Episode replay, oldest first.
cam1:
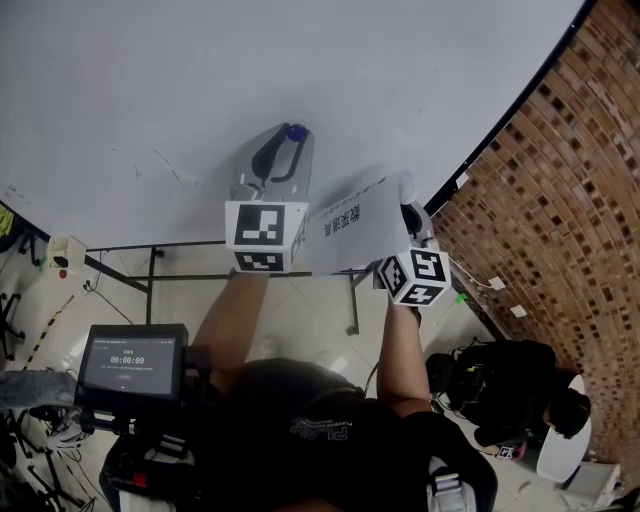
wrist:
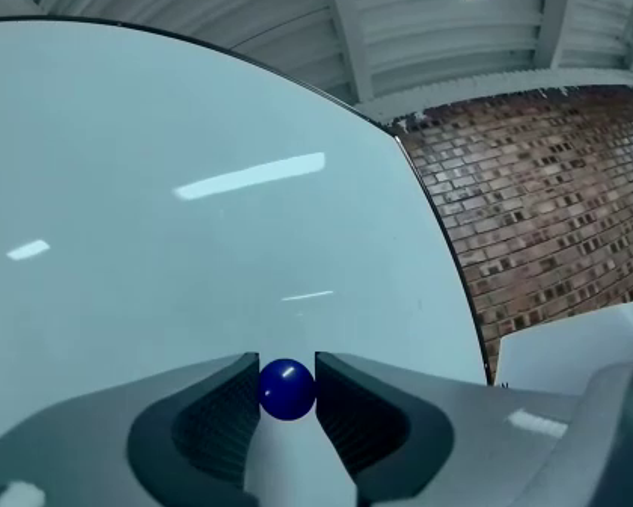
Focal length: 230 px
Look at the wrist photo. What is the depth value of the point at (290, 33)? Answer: Approx. 1.001 metres
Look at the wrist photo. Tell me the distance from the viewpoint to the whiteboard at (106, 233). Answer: Approx. 0.095 metres
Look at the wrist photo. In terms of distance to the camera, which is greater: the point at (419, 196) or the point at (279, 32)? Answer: The point at (279, 32)
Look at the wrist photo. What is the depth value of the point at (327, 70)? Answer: Approx. 1.261 metres
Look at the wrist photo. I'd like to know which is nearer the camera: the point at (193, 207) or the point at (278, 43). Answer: The point at (193, 207)
